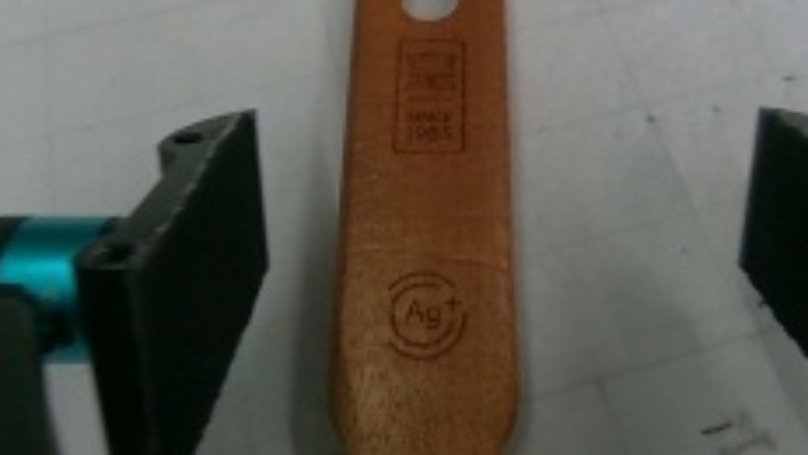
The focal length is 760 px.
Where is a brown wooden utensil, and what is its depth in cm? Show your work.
Location: (431, 239)
Edges: (341, 220), (512, 220)
Apparent size = 512 - 341 = 171 px
True size ~ 2.4 cm
Distance = focal length * true size / apparent size = 760 * 2.4 / 171 = 10.7 cm
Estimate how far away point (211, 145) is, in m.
0.081
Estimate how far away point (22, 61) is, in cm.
12.9
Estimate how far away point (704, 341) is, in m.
0.107
